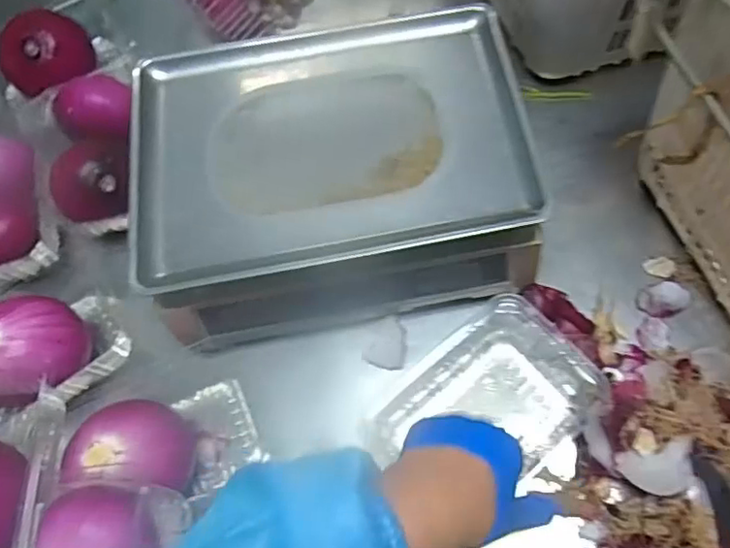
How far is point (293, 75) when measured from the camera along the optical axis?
0.570 metres

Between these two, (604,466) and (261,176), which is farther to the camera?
(261,176)

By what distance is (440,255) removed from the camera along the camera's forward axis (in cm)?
56.3

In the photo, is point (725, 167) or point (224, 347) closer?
point (725, 167)

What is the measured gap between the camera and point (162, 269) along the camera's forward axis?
505 mm

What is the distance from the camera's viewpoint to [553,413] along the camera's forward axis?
20.32 inches

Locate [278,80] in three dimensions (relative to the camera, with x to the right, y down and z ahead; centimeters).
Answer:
(-7.8, -17.7, 56.9)

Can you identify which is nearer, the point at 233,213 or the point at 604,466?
the point at 604,466

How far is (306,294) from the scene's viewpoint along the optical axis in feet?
1.855

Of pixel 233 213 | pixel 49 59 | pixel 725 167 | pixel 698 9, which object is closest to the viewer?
pixel 698 9

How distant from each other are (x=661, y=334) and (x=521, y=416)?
150 millimetres

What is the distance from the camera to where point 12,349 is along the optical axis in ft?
1.774

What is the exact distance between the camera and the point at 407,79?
1.809ft

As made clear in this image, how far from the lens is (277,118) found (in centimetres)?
55.5

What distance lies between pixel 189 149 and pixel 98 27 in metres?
0.312

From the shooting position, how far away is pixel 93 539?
0.408m

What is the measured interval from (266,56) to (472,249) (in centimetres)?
26.6

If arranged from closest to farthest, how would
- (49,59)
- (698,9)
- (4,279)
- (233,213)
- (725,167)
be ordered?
(698,9), (725,167), (233,213), (4,279), (49,59)

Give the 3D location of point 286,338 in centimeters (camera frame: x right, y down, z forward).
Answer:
(-7.1, 5.9, 56.9)

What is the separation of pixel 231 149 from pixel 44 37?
10.72 inches

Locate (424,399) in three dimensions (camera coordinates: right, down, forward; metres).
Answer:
(0.054, 0.113, 0.548)

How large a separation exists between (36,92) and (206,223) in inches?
12.33

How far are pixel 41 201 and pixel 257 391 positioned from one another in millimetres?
304
